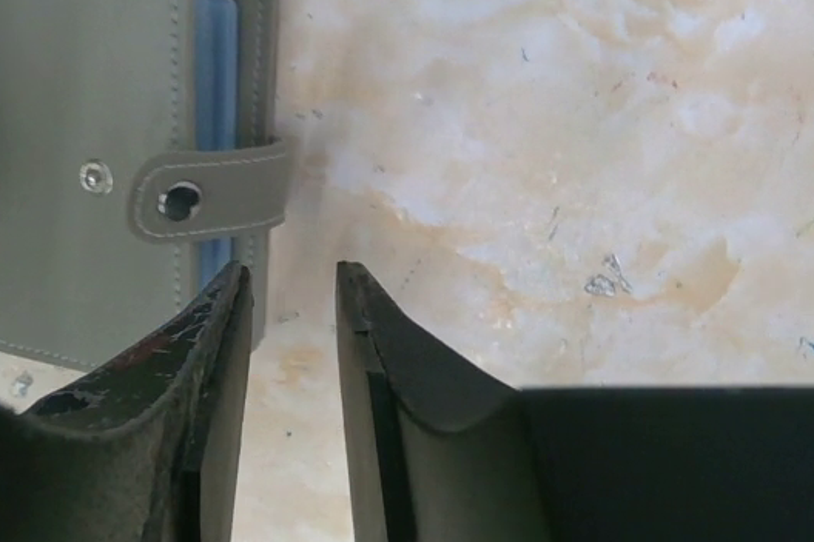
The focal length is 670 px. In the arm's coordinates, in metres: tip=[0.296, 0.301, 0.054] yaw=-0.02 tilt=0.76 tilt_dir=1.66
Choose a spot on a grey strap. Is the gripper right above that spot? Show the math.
Grey strap: at (238, 180)
Going straight down, the gripper lands at: (310, 240)
Offset right in the picture ≈ -0.014 m
Offset up in the picture ≈ 0.020 m
Picture right, in the arm's axes = (cos(yaw), sin(yaw)) = (cos(-0.02), sin(-0.02)) = (1.000, -0.020)
Picture up, in the arm's axes = (-sin(yaw), cos(yaw)) = (0.020, 1.000)
Move = offset right · picture right + offset up · picture up = -0.014 · (1.000, -0.020) + 0.020 · (0.020, 1.000) = (-0.014, 0.020) m
Goal = tip + move = (0.296, 0.301) + (-0.014, 0.020) = (0.282, 0.321) m
Distance to move = √((-0.014)² + 0.020²) = 0.024 m
Lined up (within 0.02 m)? 0.024 ≥ 0.02, so no
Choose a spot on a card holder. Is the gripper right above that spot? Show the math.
Card holder: at (124, 154)
Going straight down, the gripper lands at: (310, 240)
Offset right in the picture ≈ -0.041 m
Offset up in the picture ≈ 0.026 m
Picture right, in the arm's axes = (cos(yaw), sin(yaw)) = (cos(-0.02), sin(-0.02)) = (1.000, -0.020)
Picture up, in the arm's axes = (-sin(yaw), cos(yaw)) = (0.020, 1.000)
Move = offset right · picture right + offset up · picture up = -0.041 · (1.000, -0.020) + 0.026 · (0.020, 1.000) = (-0.040, 0.027) m
Goal = tip + move = (0.296, 0.301) + (-0.040, 0.027) = (0.256, 0.328) m
Distance to move = √((-0.040)² + 0.027²) = 0.048 m
Lined up (within 0.02 m)? 0.048 ≥ 0.02, so no
